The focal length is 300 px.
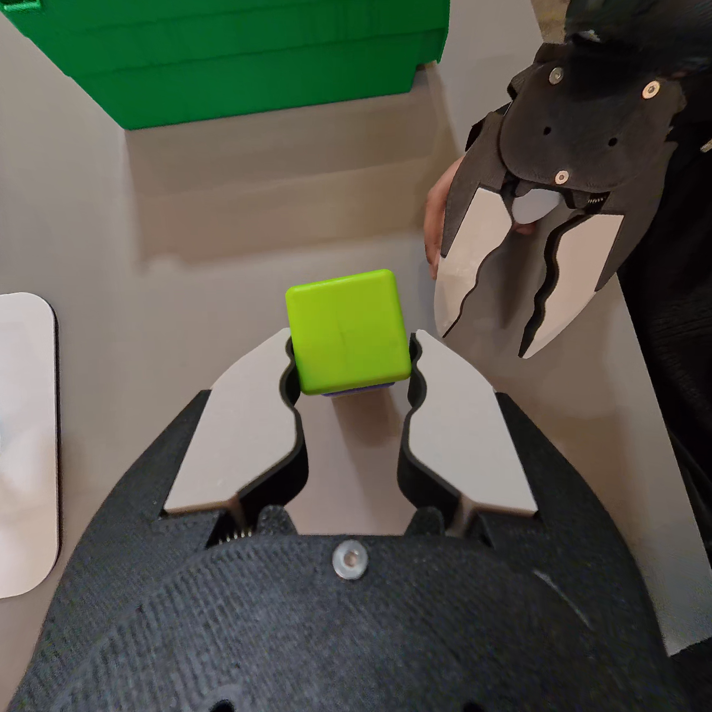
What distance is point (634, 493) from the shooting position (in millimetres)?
227

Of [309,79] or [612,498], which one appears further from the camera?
[309,79]

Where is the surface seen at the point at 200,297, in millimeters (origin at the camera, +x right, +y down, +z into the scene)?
(-130, -49, 249)

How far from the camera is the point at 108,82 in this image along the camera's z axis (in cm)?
22.6

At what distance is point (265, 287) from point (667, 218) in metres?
0.383

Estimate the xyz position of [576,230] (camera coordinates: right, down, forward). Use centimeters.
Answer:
(12.0, -6.8, 16.2)

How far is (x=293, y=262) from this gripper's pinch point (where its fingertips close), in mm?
140

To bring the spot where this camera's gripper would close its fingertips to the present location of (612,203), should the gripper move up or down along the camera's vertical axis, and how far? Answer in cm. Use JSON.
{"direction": "up", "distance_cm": 6.9}

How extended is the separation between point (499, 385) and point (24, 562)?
14.81 inches

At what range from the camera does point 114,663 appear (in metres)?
0.040

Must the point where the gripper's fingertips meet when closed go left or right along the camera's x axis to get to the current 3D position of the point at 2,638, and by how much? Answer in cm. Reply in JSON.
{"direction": "left", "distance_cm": 24.9}

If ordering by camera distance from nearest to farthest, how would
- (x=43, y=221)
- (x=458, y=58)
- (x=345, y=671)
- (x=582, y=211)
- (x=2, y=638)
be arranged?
(x=345, y=671), (x=582, y=211), (x=2, y=638), (x=43, y=221), (x=458, y=58)

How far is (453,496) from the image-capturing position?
6.4 cm

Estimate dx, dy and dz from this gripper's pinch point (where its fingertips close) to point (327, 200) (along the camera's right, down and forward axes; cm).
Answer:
(-2.4, -12.8, 11.9)

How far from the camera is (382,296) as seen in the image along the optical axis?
0.363ft

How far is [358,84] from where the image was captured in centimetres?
26.1

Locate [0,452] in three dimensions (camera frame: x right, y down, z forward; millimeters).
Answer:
(-270, 73, 226)

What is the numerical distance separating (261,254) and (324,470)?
186 millimetres

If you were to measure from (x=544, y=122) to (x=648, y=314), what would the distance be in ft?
0.768

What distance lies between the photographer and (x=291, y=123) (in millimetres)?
273

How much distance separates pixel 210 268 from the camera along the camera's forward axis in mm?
253

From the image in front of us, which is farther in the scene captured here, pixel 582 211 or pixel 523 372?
pixel 523 372

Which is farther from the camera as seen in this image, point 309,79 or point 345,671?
point 309,79

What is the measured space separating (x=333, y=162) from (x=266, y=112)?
80 millimetres

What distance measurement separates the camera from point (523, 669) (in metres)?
0.039

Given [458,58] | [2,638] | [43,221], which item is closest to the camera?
[2,638]

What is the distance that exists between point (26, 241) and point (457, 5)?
0.455m
